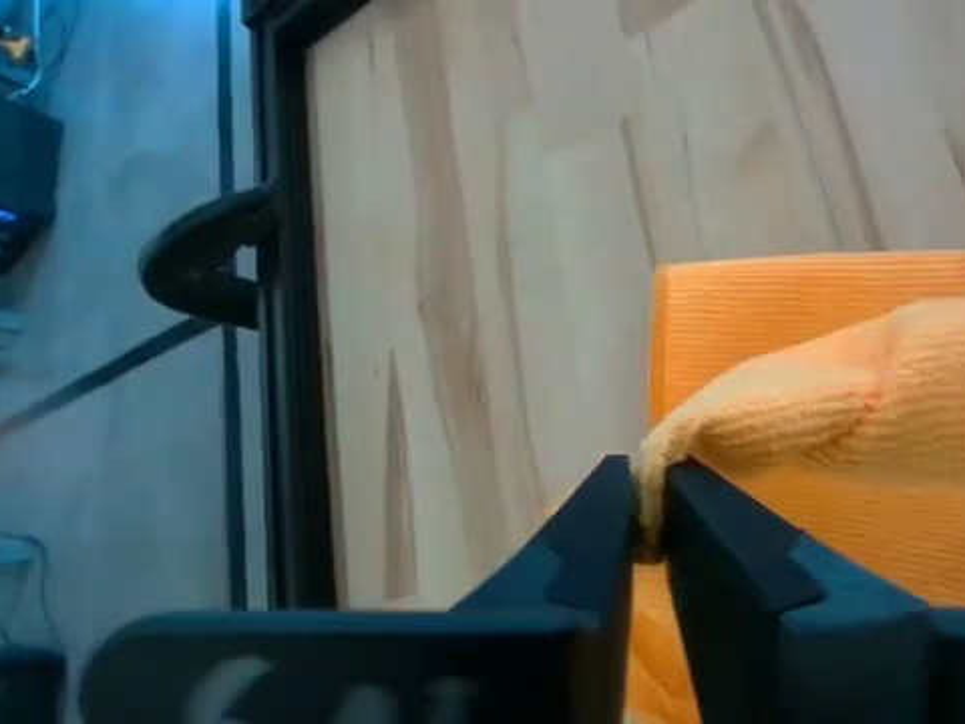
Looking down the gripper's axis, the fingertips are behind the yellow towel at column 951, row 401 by 0.5 centimeters.
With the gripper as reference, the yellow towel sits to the right.
